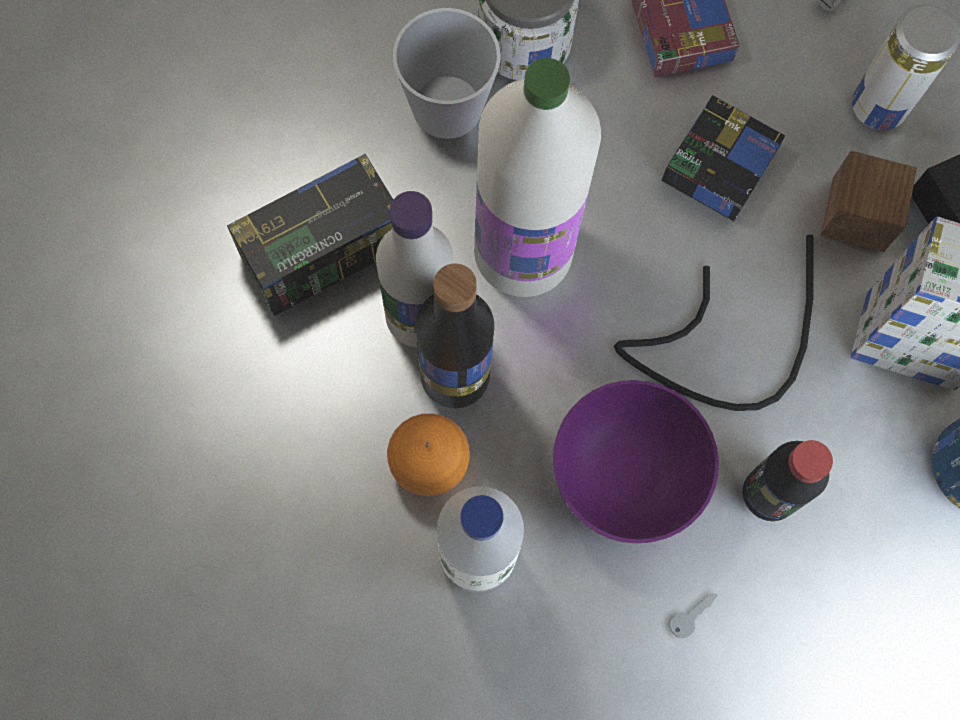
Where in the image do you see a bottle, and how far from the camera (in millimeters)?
[479,538], 900 millimeters

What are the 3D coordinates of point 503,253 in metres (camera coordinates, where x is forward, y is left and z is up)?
(1.056, -0.019, 0.087)

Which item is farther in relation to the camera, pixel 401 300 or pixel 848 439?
pixel 848 439

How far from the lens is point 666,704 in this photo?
1.05 meters

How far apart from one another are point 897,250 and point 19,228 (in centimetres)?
78.2

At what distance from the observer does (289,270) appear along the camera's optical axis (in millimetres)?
1068

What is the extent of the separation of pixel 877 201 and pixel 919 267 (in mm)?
142

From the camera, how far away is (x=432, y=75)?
3.908ft

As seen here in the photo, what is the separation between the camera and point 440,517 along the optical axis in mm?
954

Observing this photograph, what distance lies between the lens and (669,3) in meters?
1.20

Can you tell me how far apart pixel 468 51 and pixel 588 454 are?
1.225ft

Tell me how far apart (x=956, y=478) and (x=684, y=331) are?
0.830 ft

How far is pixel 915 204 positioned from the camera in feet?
3.85

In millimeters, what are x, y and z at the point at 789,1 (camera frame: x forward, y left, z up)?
(1231, -293, 340)

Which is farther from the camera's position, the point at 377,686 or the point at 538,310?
the point at 538,310

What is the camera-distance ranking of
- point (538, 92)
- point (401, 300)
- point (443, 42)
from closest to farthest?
point (538, 92)
point (401, 300)
point (443, 42)

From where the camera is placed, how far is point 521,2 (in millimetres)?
1108

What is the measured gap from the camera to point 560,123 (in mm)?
884

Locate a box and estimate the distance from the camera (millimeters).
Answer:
(722, 158), 1151 millimeters
